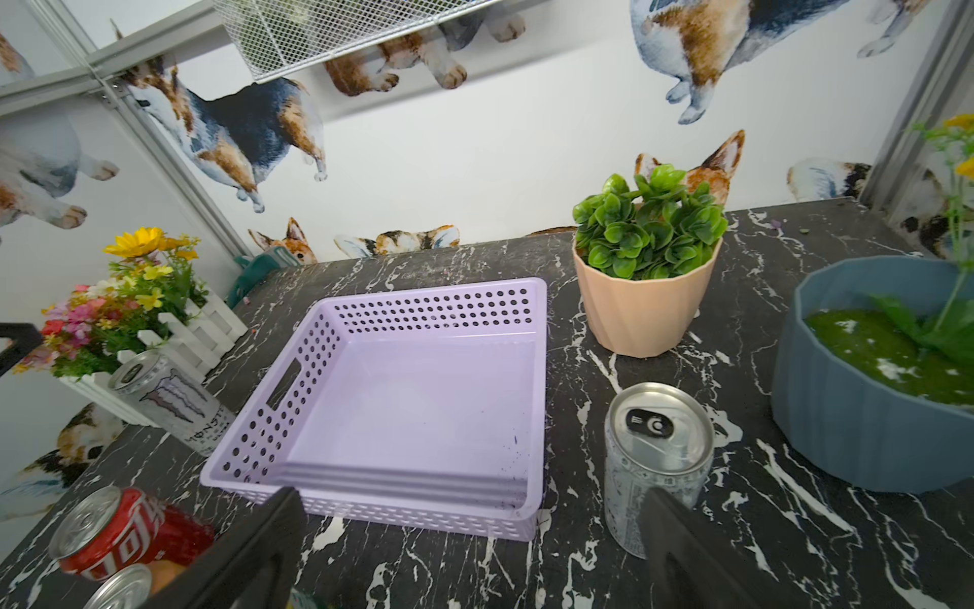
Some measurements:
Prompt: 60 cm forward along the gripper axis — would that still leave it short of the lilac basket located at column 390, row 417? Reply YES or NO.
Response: NO

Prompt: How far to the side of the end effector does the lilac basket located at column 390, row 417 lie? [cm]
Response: My estimate is 10.6 cm to the left.

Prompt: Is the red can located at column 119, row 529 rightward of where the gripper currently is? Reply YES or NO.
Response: NO

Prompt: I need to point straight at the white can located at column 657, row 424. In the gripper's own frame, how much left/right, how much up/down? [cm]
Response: It's 10.7 cm to the right and 5.7 cm down in the gripper's frame.

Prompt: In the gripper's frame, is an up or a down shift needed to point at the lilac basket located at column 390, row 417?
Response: Move the gripper down.

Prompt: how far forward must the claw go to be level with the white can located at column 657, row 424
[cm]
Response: About 8.8 cm.

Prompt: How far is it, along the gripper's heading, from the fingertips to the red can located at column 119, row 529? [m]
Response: 0.122 m in the pointing direction.

